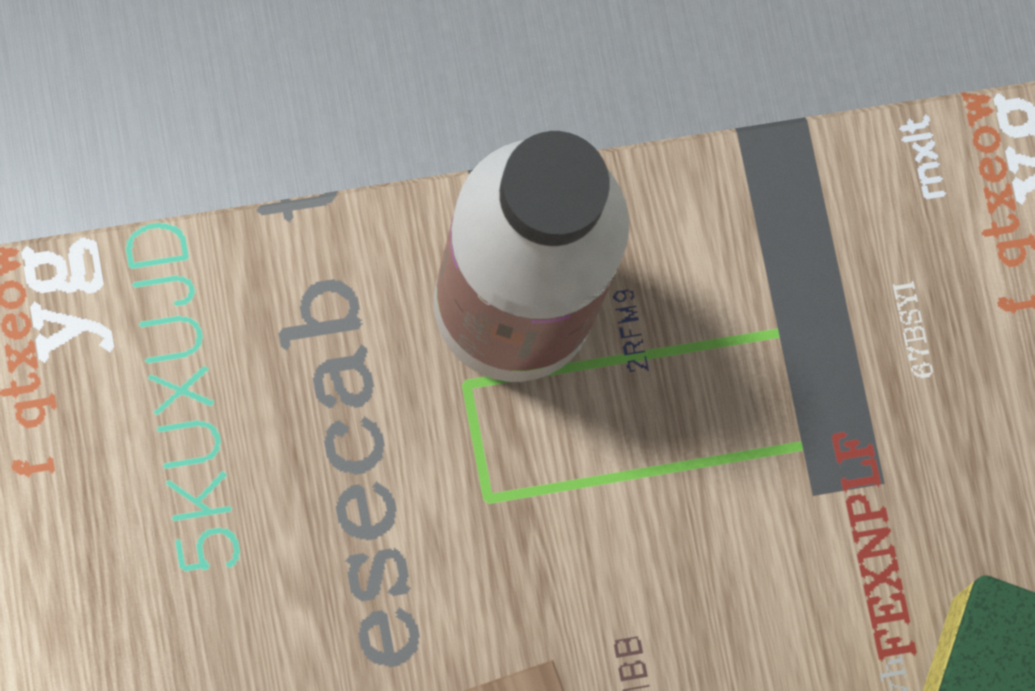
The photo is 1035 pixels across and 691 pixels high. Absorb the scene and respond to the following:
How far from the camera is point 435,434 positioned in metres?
1.12

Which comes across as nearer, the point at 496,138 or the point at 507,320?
the point at 507,320

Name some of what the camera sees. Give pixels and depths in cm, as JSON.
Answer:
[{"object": "bottle", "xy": [530, 256], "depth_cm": 101.8}]

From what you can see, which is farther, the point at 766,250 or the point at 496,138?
the point at 496,138

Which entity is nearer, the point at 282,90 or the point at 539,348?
the point at 539,348

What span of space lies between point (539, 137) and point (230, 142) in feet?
3.52

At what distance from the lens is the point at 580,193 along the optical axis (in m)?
1.00

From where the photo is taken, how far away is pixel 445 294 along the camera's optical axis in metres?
1.09

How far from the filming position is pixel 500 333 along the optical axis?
1.07 meters

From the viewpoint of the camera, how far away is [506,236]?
1.02 meters

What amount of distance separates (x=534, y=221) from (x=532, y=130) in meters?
1.08

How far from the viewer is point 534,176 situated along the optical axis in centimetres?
100.0

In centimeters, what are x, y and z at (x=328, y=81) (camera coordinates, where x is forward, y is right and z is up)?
(207.5, -10.9, 15.3)

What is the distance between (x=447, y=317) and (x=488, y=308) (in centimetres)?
5.3

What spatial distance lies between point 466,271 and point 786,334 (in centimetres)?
14.0

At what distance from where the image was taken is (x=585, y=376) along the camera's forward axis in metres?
1.13

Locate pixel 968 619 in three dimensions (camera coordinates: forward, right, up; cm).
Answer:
(108.4, 13.6, -8.3)

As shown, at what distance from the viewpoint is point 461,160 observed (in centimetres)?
207.0
